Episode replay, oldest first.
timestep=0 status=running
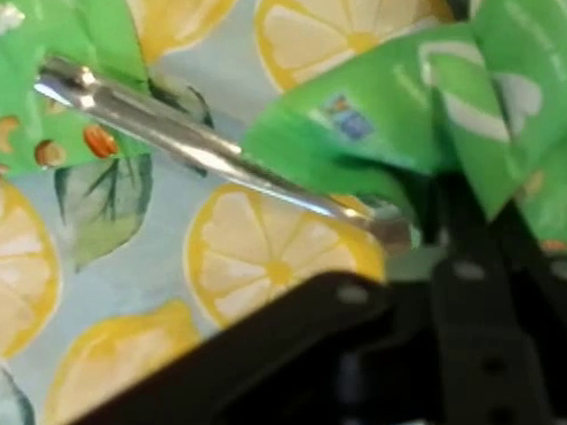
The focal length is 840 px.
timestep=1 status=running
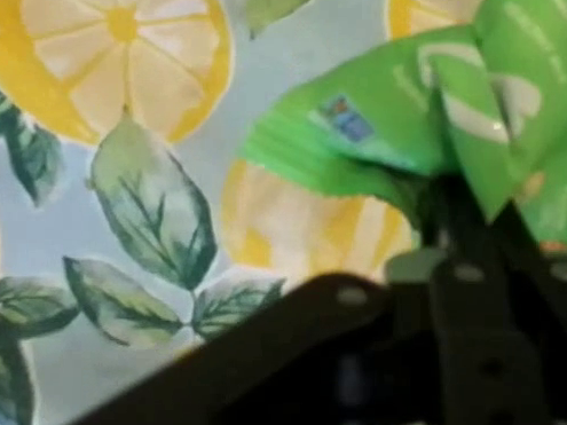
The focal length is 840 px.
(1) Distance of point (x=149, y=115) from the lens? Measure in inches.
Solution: 10.4 inches
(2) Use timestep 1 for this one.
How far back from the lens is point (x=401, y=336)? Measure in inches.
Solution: 4.8 inches
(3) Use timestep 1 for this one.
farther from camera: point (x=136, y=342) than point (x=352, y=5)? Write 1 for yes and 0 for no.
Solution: 1
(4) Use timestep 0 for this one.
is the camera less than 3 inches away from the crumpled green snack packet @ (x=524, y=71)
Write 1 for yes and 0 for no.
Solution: 0
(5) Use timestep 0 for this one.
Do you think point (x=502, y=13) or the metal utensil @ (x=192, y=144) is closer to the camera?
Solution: point (x=502, y=13)
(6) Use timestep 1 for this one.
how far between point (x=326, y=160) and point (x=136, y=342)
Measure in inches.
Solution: 6.0 inches
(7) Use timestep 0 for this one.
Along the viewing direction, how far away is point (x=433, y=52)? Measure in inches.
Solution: 6.0 inches
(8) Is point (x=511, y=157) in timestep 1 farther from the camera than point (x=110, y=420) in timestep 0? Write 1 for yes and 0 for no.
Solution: 1
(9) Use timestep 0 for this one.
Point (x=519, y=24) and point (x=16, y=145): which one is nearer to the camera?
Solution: point (x=519, y=24)
